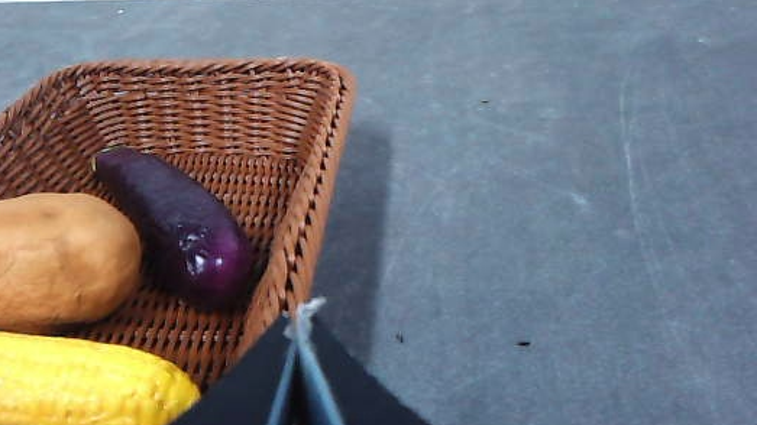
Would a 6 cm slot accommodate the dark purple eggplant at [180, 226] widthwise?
yep
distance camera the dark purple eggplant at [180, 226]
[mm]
Roughly 280 mm.
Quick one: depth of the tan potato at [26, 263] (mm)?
The camera is 249 mm from the tan potato at [26, 263].
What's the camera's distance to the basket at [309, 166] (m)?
Looks like 0.302 m.
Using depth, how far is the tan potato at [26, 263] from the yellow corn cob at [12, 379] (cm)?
Close to 4.9 cm.
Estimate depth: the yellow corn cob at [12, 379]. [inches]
It's roughly 8.5 in from the lens.
